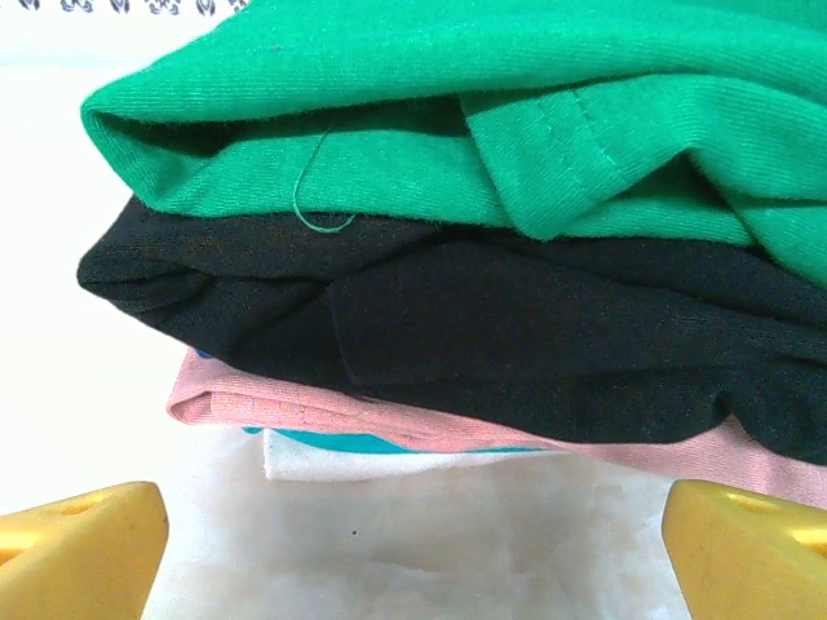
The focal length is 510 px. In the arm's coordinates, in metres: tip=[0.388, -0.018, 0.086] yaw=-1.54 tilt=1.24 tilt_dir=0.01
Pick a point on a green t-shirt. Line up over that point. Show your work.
Green t-shirt: pixel (427, 116)
Spot straight below the gripper: below the picture
Gap right in the picture ≈ -0.001 m
Gap up in the picture ≈ 0.058 m
Picture right, in the arm's axes = (cos(yaw), sin(yaw)) = (cos(-1.54), sin(-1.54)) = (0.031, -1.000)
Picture up, in the arm's axes = (-sin(yaw), cos(yaw)) = (1.000, 0.031)
Move = gap right * picture right + gap up * picture up = -0.001 * (0.031, -1.000) + 0.058 * (1.000, 0.031) = (0.058, 0.003) m
Target = tip + move = (0.388, -0.018) + (0.058, 0.003) = (0.446, -0.015) m
Length of the move = sqrt(0.058^2 + 0.003^2) = 0.058 m
Lined up before moving (within 0.02 m)? 0.058 >= 0.02, so no
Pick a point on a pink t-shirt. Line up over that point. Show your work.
Pink t-shirt: pixel (323, 407)
Spot straight below the gripper: below the picture
Gap right in the picture ≈ -0.023 m
Gap up in the picture ≈ 0.037 m
Picture right, in the arm's axes = (cos(yaw), sin(yaw)) = (cos(-1.54), sin(-1.54)) = (0.031, -1.000)
Picture up, in the arm's axes = (-sin(yaw), cos(yaw)) = (1.000, 0.031)
Move = gap right * picture right + gap up * picture up = -0.023 * (0.031, -1.000) + 0.037 * (1.000, 0.031) = (0.036, 0.024) m
Target = tip + move = (0.388, -0.018) + (0.036, 0.024) = (0.424, 0.006) m
Length of the move = sqrt(0.036^2 + 0.024^2) = 0.043 m
Lined up before moving (within 0.02 m)? 0.043 >= 0.02, so no
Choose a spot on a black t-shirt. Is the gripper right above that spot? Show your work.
Black t-shirt: pixel (491, 323)
Spot straight below the gripper: below the picture
Gap right in the picture ≈ 0.014 m
Gap up in the picture ≈ 0.032 m
Picture right, in the arm's axes = (cos(yaw), sin(yaw)) = (cos(-1.54), sin(-1.54)) = (0.031, -1.000)
Picture up, in the arm's axes = (-sin(yaw), cos(yaw)) = (1.000, 0.031)
Move = gap right * picture right + gap up * picture up = 0.014 * (0.031, -1.000) + 0.032 * (1.000, 0.031) = (0.032, -0.013) m
Target = tip + move = (0.388, -0.018) + (0.032, -0.013) = (0.420, -0.031) m
Length of the move = sqrt(0.032^2 + (-0.013)^2) = 0.035 m
Lined up (within 0.02 m)? 0.035 >= 0.02, so no
